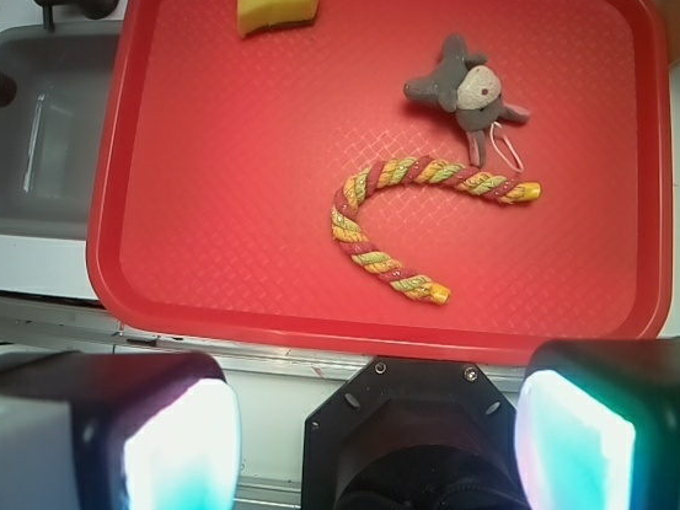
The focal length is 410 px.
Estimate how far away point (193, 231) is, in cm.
30.4
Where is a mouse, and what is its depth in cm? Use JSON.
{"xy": [466, 94], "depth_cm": 27.2}
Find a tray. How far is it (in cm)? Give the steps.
Location: (234, 278)
Opposite edges: (104, 127), (668, 171)
Size in pixels = sqrt((668 - 104)^2 + (171 - 127)^2) = 566 px
Physical size: about 42.2 cm
Distance from the camera = focal length * physical size / size in pixels = 410 * 42.2 / 566 = 30.6 cm
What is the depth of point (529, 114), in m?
0.291
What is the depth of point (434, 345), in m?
0.275
